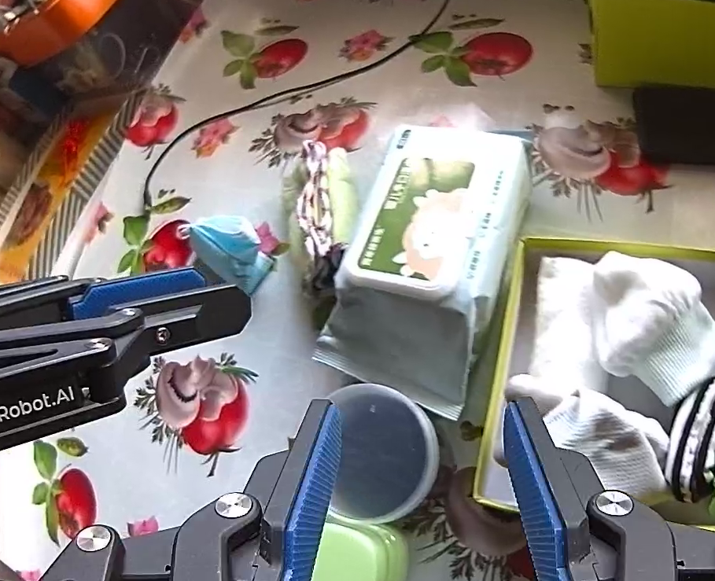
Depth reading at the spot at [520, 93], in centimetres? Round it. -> approximately 36cm
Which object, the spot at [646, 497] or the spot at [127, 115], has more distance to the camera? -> the spot at [127, 115]
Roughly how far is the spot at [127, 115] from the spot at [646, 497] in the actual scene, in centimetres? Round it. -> approximately 67cm
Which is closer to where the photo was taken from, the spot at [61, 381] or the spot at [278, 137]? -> the spot at [61, 381]
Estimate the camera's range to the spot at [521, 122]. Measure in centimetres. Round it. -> approximately 35cm
